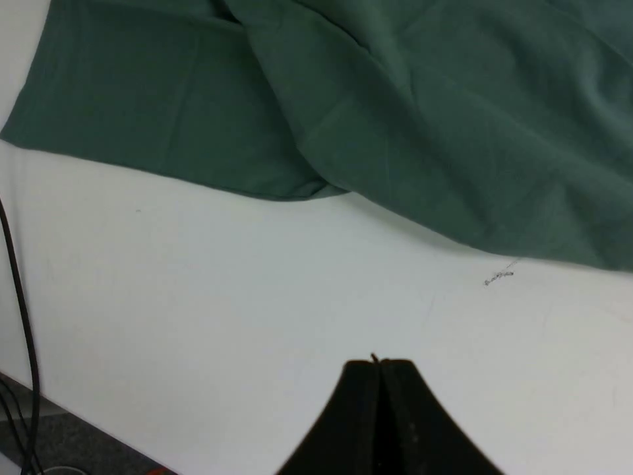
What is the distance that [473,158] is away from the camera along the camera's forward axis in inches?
13.38

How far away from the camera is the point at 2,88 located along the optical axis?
20.22 inches

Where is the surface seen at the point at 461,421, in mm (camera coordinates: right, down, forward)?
(82, 105, 334)

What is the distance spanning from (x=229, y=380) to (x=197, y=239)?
99 millimetres

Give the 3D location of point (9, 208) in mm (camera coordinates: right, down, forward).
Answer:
(-243, -23, 490)

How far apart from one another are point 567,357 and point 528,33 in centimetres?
18.4

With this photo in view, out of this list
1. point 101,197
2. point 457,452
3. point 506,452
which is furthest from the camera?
point 101,197

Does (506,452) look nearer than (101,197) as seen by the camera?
Yes

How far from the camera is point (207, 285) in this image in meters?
0.411

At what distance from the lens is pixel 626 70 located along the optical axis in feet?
1.035

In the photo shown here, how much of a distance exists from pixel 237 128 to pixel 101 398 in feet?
0.696

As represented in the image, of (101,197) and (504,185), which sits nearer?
(504,185)

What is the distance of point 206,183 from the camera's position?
0.420 metres

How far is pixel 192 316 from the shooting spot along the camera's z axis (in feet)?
1.350

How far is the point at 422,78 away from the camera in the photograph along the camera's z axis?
1.174 ft

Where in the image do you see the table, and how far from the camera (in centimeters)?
[254,317], 39.4 centimeters

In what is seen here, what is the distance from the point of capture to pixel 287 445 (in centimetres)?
37.2

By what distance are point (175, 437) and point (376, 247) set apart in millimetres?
186
